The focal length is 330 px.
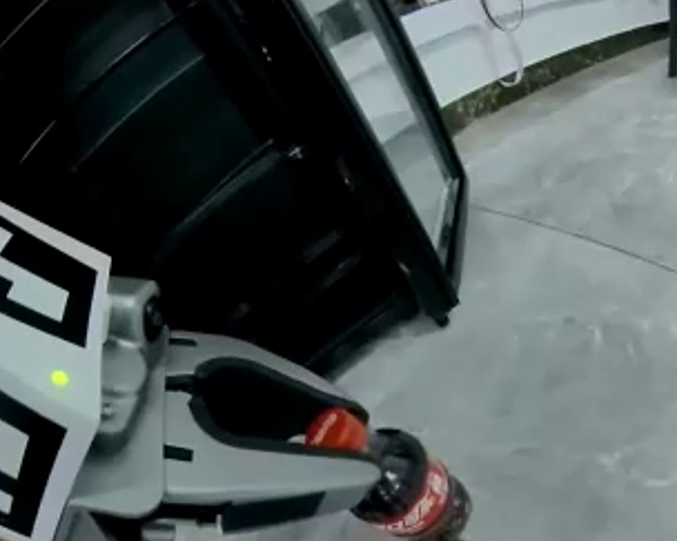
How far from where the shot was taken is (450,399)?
1.138 feet

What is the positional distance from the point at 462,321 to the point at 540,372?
14.2 centimetres

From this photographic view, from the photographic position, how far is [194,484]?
0.105 m

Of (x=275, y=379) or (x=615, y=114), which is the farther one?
(x=615, y=114)

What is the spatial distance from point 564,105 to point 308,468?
1.205 m

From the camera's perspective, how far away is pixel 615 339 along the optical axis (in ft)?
0.908

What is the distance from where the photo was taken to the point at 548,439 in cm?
24.3

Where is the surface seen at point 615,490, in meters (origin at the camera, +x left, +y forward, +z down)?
(-0.222, 0.171, 0.171)

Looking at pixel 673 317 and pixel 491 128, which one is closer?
pixel 673 317

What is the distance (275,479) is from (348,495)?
1.47 inches

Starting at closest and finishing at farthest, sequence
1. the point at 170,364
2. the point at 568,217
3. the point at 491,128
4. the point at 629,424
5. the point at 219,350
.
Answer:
the point at 170,364 < the point at 219,350 < the point at 629,424 < the point at 568,217 < the point at 491,128

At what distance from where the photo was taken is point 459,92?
1.060 m

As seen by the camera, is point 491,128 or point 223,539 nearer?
point 223,539

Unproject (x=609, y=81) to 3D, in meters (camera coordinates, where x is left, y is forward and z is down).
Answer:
(-0.867, 0.941, -0.752)

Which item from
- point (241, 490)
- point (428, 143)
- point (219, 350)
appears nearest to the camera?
point (241, 490)

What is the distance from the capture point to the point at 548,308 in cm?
36.2

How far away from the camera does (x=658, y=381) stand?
21.4 centimetres

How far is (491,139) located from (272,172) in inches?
29.50

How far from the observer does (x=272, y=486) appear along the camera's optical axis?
0.115 metres

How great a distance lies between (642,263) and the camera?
0.328 meters

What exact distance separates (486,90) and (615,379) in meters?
1.130

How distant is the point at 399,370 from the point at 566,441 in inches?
9.34

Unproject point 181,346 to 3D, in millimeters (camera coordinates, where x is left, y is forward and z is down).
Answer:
(82, 174, 35)
